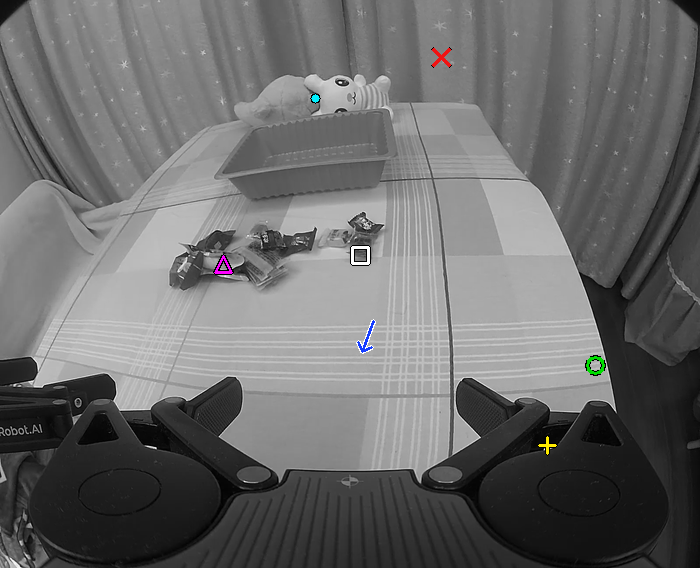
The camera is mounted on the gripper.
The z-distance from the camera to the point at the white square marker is 393 millimetres.
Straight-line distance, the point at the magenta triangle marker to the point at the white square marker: 169 millimetres.
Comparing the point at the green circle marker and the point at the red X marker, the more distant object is the point at the red X marker.
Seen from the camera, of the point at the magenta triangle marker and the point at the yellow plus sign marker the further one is the point at the magenta triangle marker.
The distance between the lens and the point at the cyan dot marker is 609 millimetres.
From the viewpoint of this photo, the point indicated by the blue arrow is 312 millimetres away.
